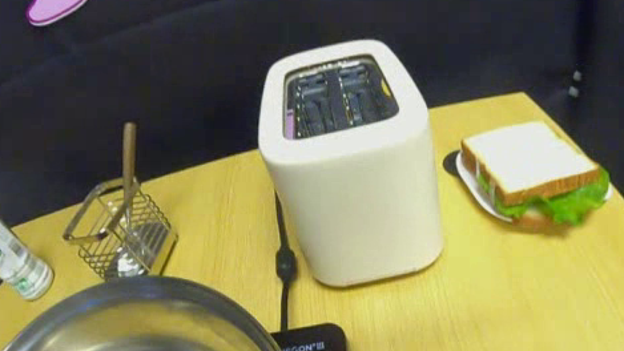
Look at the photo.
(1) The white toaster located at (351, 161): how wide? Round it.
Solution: 0.11 metres
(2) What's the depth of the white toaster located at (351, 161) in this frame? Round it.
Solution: 0.28 metres
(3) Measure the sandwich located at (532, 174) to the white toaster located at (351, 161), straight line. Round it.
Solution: 0.19 metres
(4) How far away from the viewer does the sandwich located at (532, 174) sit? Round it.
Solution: 0.36 metres
